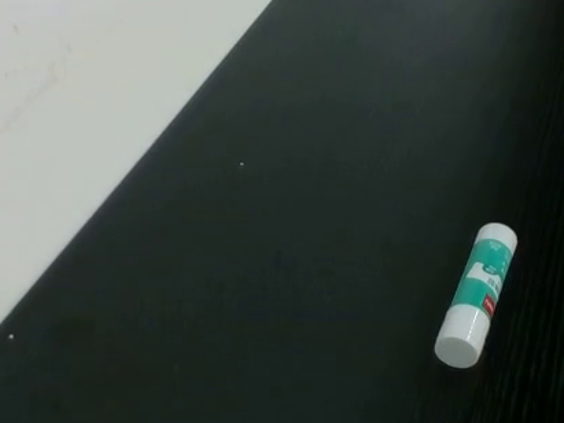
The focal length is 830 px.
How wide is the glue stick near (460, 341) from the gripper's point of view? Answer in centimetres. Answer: Something like 1.9 cm.
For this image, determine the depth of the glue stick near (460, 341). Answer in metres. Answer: I'd say 0.360 m.
